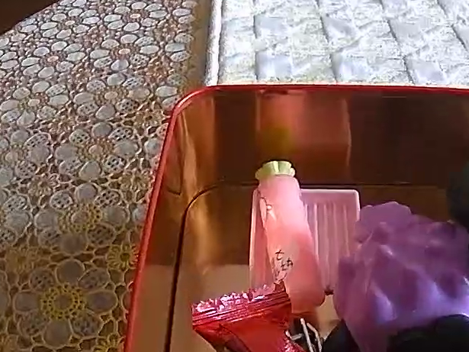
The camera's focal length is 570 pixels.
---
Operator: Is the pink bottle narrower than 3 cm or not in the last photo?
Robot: yes
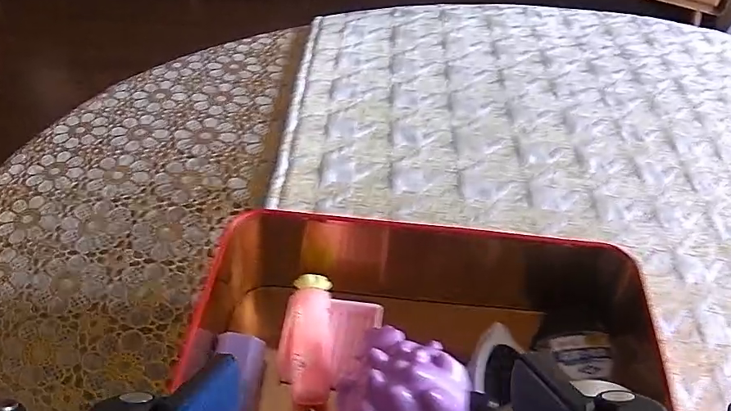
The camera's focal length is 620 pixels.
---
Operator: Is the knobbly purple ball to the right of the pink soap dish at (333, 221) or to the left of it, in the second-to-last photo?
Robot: right
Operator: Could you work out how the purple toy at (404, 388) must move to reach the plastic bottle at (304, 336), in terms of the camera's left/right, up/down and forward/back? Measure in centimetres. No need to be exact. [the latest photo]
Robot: left by 4 cm, up by 1 cm, forward by 4 cm
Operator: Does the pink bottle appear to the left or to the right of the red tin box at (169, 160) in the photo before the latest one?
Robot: right
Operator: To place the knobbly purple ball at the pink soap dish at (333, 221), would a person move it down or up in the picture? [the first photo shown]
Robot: up
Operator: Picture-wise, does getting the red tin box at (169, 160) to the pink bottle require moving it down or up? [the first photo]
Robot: down
